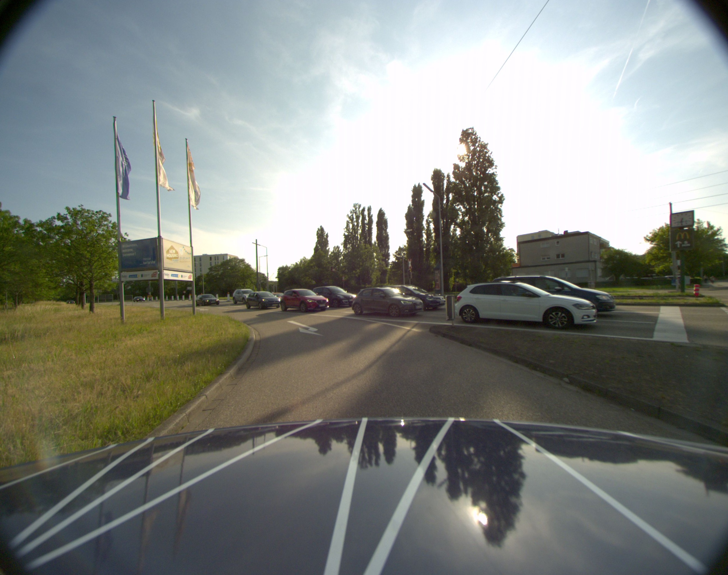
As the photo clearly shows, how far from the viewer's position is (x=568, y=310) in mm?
7132

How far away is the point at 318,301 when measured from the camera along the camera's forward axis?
16.5 m

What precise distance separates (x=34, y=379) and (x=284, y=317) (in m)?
10.1

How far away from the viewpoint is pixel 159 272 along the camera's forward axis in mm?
13715

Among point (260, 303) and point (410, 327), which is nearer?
point (410, 327)

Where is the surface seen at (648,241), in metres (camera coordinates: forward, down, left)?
(42.39, -8.17, -46.89)

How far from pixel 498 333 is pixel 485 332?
0.38 meters

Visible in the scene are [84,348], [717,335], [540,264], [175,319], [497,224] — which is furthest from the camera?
[540,264]

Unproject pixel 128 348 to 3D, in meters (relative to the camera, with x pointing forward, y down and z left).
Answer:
(7.44, 1.69, 6.88)

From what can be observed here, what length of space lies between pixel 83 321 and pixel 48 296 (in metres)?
61.7

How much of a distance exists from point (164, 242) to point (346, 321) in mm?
10323

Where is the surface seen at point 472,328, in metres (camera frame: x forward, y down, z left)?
(8.83, 1.32, -3.69)

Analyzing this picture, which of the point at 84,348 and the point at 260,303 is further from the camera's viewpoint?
the point at 260,303

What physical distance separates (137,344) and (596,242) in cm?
8033

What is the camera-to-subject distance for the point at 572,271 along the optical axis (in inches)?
2164

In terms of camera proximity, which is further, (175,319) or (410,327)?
(175,319)

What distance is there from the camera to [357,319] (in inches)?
511

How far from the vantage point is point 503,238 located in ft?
149

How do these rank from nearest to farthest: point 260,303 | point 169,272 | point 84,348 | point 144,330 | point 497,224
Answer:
point 84,348 < point 144,330 < point 169,272 < point 260,303 < point 497,224

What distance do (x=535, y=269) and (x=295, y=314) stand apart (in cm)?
6269

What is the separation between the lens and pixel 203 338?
823cm

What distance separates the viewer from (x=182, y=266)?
48.5 feet

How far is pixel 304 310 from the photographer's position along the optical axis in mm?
16417
